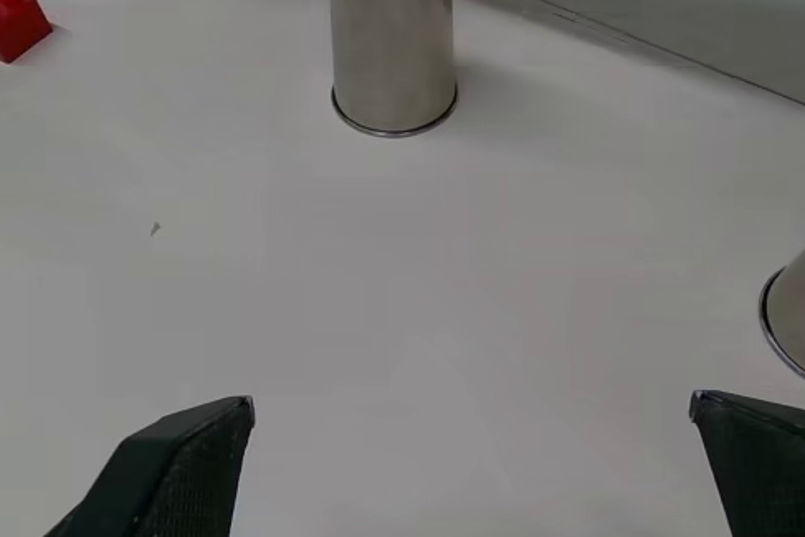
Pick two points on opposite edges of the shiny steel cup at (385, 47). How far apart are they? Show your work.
Real size ≈ 5.2 cm
Edge pixels: (333, 49), (452, 46)
Size in the image = √((452 − 333)² + (49 − 46)²) = 119 px
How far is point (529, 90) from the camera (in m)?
0.307
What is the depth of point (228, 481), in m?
0.091
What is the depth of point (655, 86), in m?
0.309
